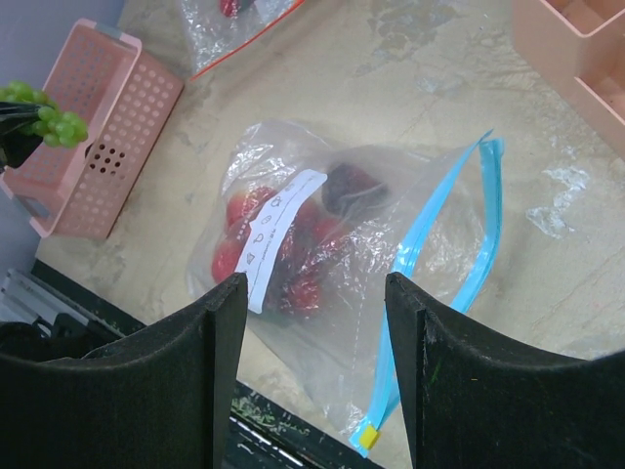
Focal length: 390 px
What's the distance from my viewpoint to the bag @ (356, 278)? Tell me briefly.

Estimated at 24.9 centimeters.

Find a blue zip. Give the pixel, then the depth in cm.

(479, 254), 30.7 centimeters

